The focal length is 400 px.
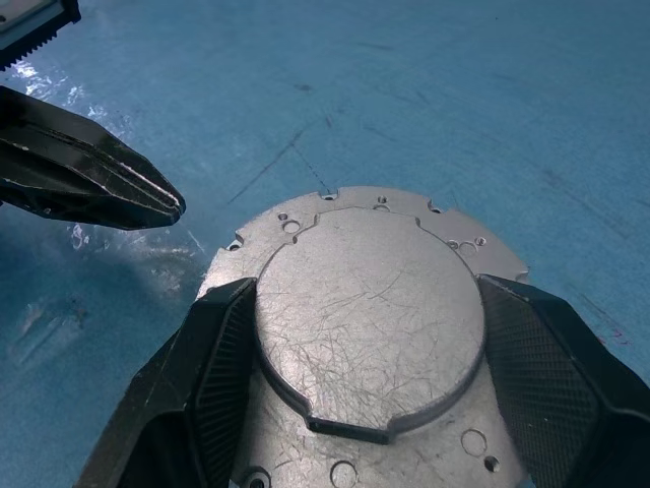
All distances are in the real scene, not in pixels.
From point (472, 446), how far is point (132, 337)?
114mm

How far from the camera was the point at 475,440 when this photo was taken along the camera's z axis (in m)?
0.079

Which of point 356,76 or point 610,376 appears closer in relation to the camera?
point 610,376

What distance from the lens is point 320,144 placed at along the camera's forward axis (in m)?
0.203

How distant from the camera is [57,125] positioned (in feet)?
0.396

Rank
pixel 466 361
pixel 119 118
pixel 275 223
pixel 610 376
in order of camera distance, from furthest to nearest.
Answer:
pixel 119 118 > pixel 275 223 > pixel 466 361 > pixel 610 376

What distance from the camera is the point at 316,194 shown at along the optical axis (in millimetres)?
126

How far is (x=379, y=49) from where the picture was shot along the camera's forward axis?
26.6 centimetres

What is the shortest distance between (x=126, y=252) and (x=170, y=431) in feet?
0.397

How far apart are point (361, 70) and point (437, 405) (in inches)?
8.67

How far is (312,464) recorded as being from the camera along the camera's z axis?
0.075 meters

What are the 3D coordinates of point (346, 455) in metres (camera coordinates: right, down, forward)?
(0.005, 0.041, 0.076)

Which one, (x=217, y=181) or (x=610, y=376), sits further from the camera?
(x=217, y=181)

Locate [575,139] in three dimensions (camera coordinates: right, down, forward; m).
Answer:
(0.118, -0.048, 0.183)

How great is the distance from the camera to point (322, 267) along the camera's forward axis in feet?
0.338

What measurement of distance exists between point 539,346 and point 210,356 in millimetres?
59

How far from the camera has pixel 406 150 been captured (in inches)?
7.66

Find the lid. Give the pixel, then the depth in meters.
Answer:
[368,311], 0.093 meters
